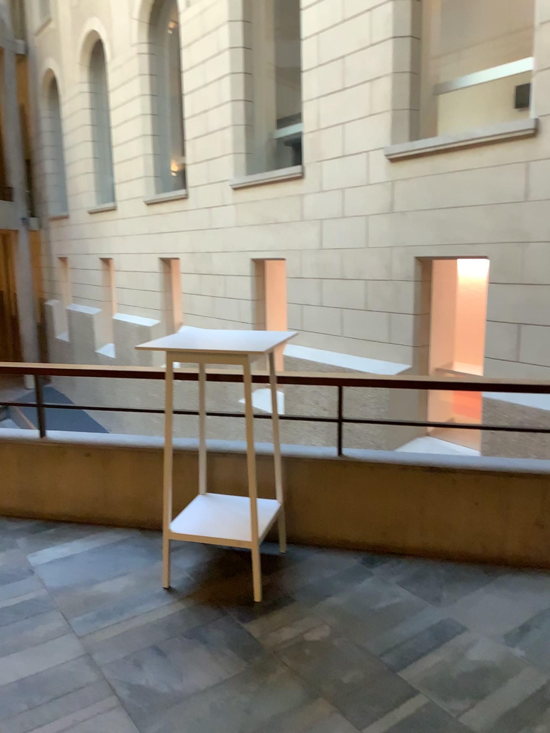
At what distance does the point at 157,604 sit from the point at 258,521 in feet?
1.90

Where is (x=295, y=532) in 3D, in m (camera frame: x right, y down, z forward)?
(0.12, 0.96, 3.34)

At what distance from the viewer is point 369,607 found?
8.90 ft

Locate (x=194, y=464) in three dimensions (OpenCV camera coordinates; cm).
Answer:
(-44, 59, 339)

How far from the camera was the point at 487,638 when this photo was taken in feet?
8.13

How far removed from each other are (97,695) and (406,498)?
68.1 inches

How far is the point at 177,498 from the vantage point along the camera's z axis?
3324mm

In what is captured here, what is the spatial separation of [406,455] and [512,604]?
85 centimetres

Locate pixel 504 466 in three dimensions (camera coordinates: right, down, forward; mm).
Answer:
(1159, 545, 3062)

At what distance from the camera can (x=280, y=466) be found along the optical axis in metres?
3.32

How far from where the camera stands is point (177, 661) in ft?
7.75

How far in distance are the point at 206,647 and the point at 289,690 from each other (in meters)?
0.40

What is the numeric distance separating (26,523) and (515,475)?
2.76 metres

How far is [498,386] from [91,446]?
7.50 feet

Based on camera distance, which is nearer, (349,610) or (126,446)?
(349,610)

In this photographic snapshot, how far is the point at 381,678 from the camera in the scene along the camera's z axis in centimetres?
227

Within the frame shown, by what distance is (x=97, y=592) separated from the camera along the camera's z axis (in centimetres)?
284

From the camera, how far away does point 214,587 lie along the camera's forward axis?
2867 mm

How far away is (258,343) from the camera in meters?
2.80
